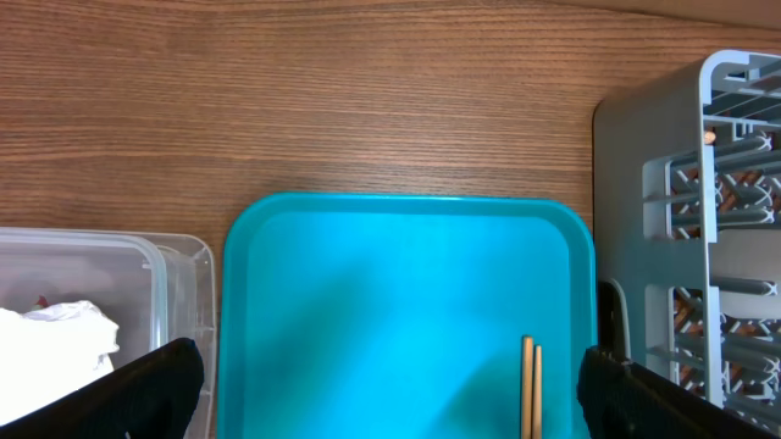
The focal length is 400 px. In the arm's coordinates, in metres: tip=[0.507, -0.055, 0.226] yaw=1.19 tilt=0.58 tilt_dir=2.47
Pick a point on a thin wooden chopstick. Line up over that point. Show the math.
Thin wooden chopstick: at (527, 360)
Going straight down, the gripper lands at: (338, 289)
Offset right in the picture ≈ 0.157 m
Offset up in the picture ≈ -0.059 m
Picture right, in the arm's axes = (cos(yaw), sin(yaw)) = (cos(1.19), sin(1.19)) = (0.372, 0.928)
Picture up, in the arm's axes = (-sin(yaw), cos(yaw)) = (-0.928, 0.372)
Move = offset right × picture right + offset up × picture up = 0.157 × (0.372, 0.928) + (-0.059) × (-0.928, 0.372) = (0.113, 0.124) m
Goal = tip + move = (0.507, -0.055) + (0.113, 0.124) = (0.620, 0.069) m
Distance to move = √(0.113² + 0.124²) = 0.168 m
Lined up before moving (within 0.02 m)? 0.168 ≥ 0.02, so no
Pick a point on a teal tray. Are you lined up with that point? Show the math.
Teal tray: at (388, 288)
Going straight down, the gripper lands at: (338, 289)
Offset right in the picture ≈ 0.040 m
Offset up in the picture ≈ 0.001 m
Picture right, in the arm's axes = (cos(yaw), sin(yaw)) = (cos(1.19), sin(1.19)) = (0.372, 0.928)
Picture up, in the arm's axes = (-sin(yaw), cos(yaw)) = (-0.928, 0.372)
Move = offset right × picture right + offset up × picture up = 0.040 × (0.372, 0.928) + 0.001 × (-0.928, 0.372) = (0.014, 0.037) m
Goal = tip + move = (0.507, -0.055) + (0.014, 0.037) = (0.521, -0.018) m
Distance to move = √(0.014² + 0.037²) = 0.040 m
Lined up (within 0.02 m)? 0.040 ≥ 0.02, so no
